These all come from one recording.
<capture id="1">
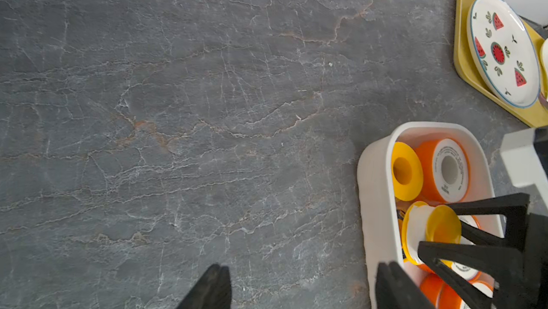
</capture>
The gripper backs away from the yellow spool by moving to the left.
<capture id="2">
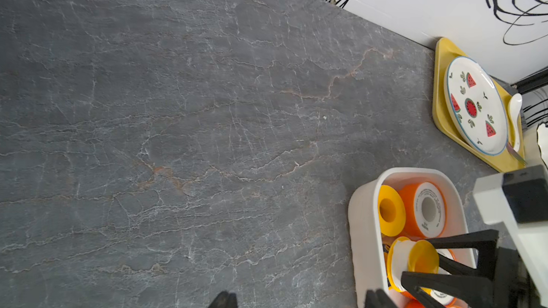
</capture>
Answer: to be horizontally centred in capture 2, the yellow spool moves left.
